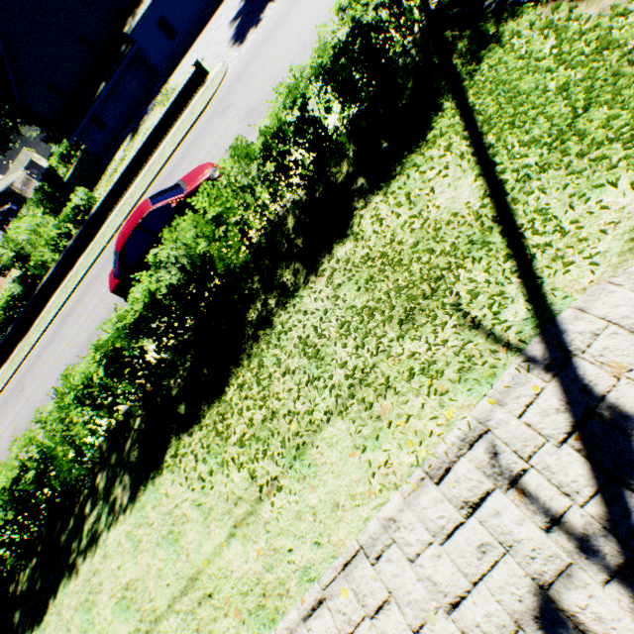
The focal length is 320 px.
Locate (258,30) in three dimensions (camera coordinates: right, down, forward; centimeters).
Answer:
(-293, -1426, 1576)

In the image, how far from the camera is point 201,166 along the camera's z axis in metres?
9.51

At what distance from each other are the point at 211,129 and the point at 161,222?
7.45 meters

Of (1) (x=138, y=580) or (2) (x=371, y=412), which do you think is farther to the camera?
(1) (x=138, y=580)

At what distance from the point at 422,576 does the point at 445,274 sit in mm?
3520

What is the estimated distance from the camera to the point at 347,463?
13.7 ft

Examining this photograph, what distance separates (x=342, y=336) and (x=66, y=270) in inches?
832

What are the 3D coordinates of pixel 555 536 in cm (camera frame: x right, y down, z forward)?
(210, 193, 279)

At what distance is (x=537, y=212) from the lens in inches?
156

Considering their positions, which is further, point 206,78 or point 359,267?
point 206,78

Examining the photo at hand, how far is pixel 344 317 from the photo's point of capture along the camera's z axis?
5.13 metres

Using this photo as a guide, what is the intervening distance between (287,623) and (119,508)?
487cm

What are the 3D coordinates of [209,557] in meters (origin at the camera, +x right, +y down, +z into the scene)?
(-1.66, 3.70, 4.88)

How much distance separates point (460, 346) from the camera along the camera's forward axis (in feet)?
12.7

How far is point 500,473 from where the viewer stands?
3.19 m

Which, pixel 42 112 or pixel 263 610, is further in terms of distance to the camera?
pixel 42 112

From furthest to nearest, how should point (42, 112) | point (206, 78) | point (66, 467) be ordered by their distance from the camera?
point (42, 112), point (206, 78), point (66, 467)

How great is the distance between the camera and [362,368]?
4.57 metres

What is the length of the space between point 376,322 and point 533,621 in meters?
3.37

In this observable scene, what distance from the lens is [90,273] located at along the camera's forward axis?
53.4 feet

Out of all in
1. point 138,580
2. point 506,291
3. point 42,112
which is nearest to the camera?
point 506,291

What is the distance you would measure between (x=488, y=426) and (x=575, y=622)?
155cm

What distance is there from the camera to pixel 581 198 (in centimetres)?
371
